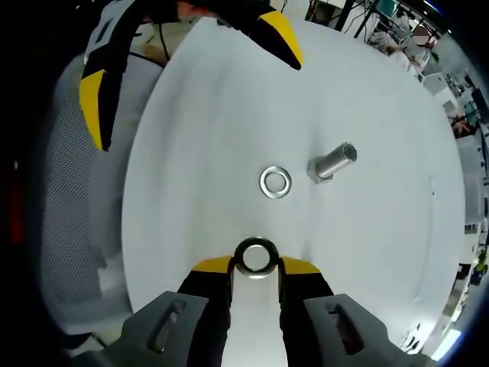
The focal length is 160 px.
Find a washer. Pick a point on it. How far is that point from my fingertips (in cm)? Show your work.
Where the fingertips would meet: pixel (255, 261), depth ≈ 12.5 cm
Washer: pixel (273, 170), depth ≈ 17.7 cm
Ahead = object depth - fingertip depth = 17.7 - 12.5 = 5.2 cm
Right of the fingertips ≈ 2.2 cm
Down from the fingertips ≈ -8.0 cm
Straight-line distance = sqrt(ahead^2 + right^2 + down^2) = sqrt(5.2^2 + 2.2^2 + (-8.0)^2) = 9.8 cm
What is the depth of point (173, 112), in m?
0.188
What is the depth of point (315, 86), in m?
0.201
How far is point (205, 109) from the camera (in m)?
0.188
